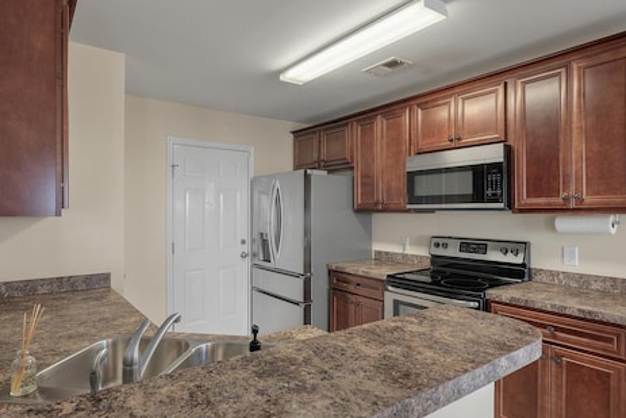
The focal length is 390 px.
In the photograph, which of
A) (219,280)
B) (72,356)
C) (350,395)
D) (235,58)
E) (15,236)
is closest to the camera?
(350,395)

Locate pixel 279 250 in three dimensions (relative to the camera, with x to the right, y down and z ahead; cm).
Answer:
(-33, 40, 362)

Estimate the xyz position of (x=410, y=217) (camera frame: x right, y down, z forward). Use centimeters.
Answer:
(86, 8, 355)

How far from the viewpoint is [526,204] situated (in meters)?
2.51

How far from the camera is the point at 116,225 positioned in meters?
2.44

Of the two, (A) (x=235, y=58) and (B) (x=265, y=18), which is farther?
(A) (x=235, y=58)

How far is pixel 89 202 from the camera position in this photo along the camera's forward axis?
2.34 m

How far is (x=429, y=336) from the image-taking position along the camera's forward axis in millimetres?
830

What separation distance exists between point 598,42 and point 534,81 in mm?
344

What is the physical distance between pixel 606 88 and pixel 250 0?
1.94 m

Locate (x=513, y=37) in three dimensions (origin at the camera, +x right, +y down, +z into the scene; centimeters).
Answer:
(118, -102, 240)

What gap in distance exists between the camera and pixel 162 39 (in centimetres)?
231

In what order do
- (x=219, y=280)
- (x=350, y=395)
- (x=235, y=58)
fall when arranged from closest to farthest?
(x=350, y=395)
(x=235, y=58)
(x=219, y=280)

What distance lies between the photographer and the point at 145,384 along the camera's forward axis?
1.81 ft

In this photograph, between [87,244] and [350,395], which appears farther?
[87,244]

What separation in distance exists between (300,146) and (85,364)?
3.23 meters

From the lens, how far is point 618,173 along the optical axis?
2135 millimetres

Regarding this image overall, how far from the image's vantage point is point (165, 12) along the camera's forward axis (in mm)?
2007

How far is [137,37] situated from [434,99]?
2107mm

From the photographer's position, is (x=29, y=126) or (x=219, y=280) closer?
(x=29, y=126)

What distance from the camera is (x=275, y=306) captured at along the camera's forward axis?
369cm

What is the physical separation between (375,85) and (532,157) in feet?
4.41

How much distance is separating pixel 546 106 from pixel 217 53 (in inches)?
81.2
